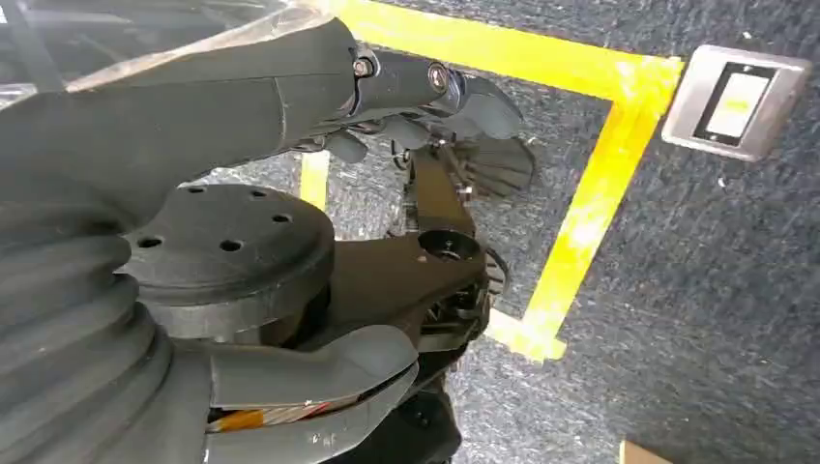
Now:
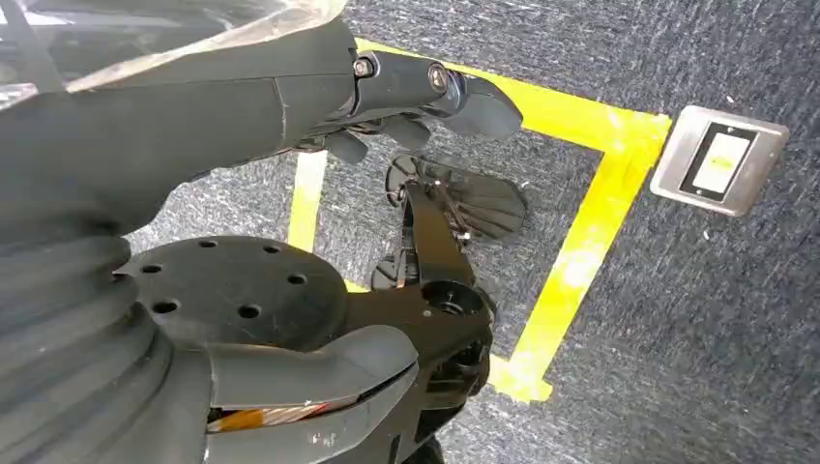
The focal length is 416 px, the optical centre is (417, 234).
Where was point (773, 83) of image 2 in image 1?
[794, 14]
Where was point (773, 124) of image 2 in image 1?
[794, 59]
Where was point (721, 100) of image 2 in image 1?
[738, 36]
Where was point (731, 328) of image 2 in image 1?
[748, 278]
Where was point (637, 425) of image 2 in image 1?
[652, 380]
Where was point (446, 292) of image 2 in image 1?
[444, 242]
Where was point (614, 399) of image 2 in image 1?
[628, 355]
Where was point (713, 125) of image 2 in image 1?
[728, 64]
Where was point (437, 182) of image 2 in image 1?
[442, 141]
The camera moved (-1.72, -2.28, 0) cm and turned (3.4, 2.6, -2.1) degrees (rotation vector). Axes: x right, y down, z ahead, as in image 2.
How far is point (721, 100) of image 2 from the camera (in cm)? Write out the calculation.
In image 1: (738, 36)
Lens distortion: small
With the camera's turn undone = (738, 36) rotated by (-3.4, -2.6, 2.1) degrees = (708, 82)
Shift in y = 82 - 100 = -18 px
Pixels from centre = 82 - 234 = -152 px
Depth = (focal length * move down - pixels from centre * move ahead) / shift = (416 * (-2.28) - (-152) * 0) / (-18) = (-948.48 - 0) / (-18) = -948.48 / (-18) = 52.7 cm
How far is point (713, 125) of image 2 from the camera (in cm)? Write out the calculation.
In image 1: (728, 64)
Lens distortion: small
With the camera's turn undone = (728, 64) rotated by (-3.4, -2.6, 2.1) degrees = (699, 107)
Shift in y = 107 - 125 = -18 px
Pixels from centre = 107 - 234 = -127 px
Depth = (focal length * move down - pixels from centre * move ahead) / shift = (416 * (-2.28) - (-127) * 0) / (-18) = (-948.48 - 0) / (-18) = -948.48 / (-18) = 52.7 cm
